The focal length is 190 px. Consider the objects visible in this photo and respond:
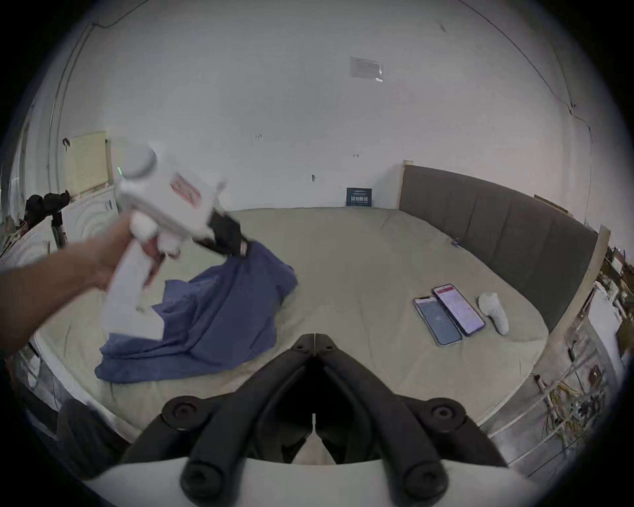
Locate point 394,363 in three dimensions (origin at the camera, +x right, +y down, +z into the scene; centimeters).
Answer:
(13.5, 19.0, 27.3)

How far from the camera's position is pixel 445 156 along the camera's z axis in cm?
109.6

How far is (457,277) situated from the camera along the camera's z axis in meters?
0.459

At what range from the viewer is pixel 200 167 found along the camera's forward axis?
3.241 feet

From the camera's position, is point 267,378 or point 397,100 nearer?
point 267,378

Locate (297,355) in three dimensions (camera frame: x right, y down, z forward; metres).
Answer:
(-0.010, 0.050, 0.083)

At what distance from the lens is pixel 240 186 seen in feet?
3.565

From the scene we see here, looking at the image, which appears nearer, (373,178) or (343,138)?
(343,138)

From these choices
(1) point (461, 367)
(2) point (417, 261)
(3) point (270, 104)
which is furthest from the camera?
(3) point (270, 104)

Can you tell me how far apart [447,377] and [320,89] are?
1377mm

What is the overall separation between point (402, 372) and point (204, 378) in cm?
33.0

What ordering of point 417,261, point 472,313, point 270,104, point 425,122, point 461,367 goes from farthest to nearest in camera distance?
point 425,122
point 270,104
point 417,261
point 472,313
point 461,367

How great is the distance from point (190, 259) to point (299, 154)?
0.865 metres

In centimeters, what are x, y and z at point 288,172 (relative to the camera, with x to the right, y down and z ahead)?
(-18.0, -50.6, 108.6)

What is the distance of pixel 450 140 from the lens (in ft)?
3.376

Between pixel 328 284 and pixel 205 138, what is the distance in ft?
3.869

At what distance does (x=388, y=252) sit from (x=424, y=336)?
13.29 inches

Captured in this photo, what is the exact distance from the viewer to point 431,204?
79.7 cm

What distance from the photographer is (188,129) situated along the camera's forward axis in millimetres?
851

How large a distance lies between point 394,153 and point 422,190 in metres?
0.399

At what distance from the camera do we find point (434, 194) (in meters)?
0.772

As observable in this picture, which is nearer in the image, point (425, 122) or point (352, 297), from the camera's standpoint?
point (352, 297)

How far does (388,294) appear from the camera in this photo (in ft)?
1.399
